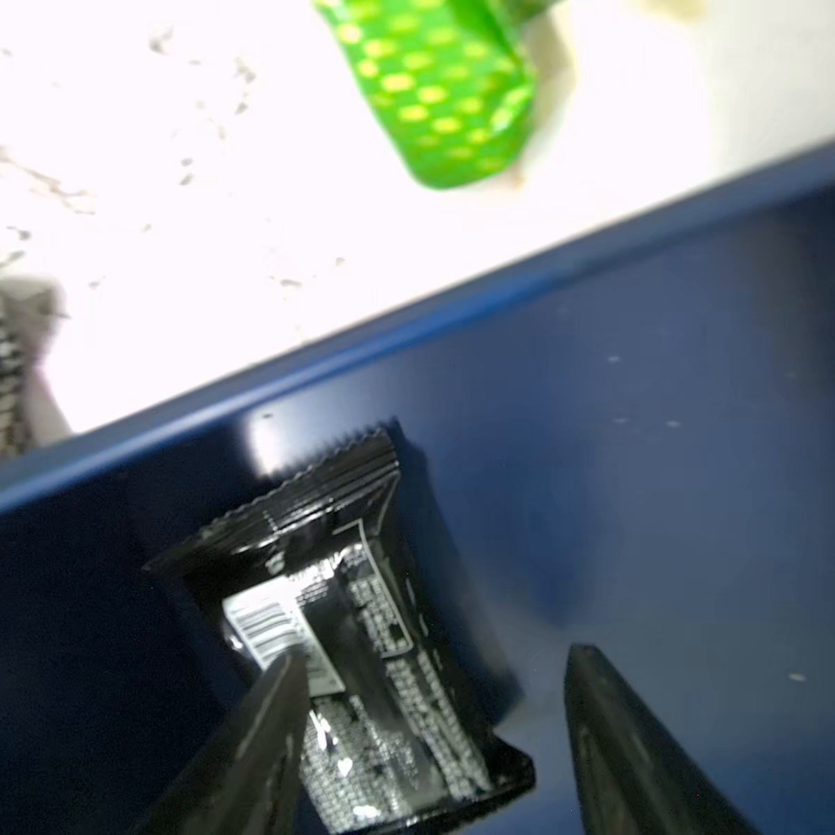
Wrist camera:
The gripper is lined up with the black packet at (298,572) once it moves 26 mm left and 22 mm up.
